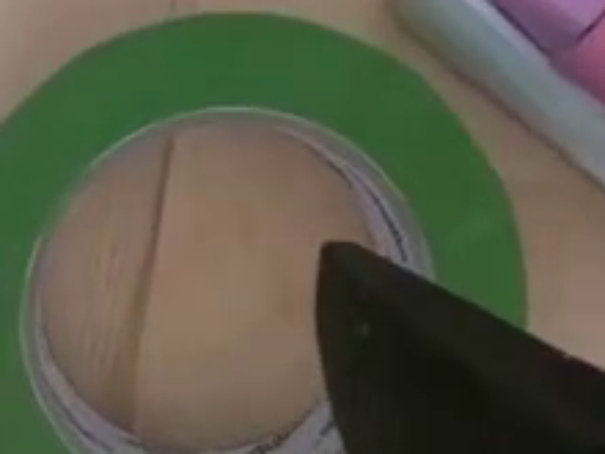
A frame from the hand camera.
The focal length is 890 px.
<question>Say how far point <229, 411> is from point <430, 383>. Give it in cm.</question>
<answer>13 centimetres</answer>
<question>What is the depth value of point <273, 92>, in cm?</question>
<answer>18 centimetres</answer>
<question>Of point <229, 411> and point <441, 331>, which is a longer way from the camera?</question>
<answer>Point <229, 411></answer>
